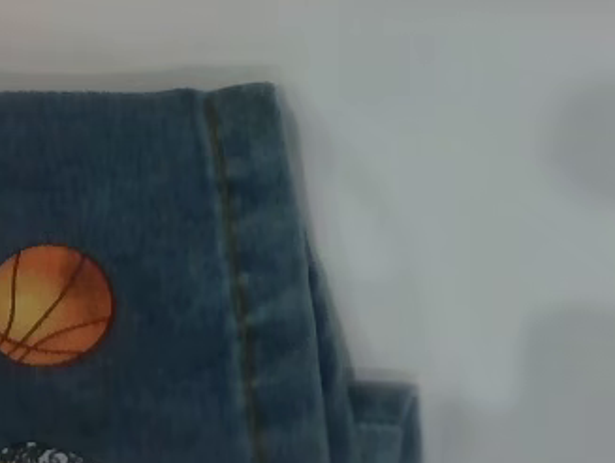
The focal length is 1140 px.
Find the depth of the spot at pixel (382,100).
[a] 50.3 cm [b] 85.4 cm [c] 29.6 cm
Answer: [c]
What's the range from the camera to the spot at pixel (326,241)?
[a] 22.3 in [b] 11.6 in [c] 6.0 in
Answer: [b]
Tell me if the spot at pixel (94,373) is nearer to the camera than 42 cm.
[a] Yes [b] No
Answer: [a]
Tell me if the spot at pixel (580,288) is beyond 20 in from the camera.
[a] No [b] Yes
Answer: [a]
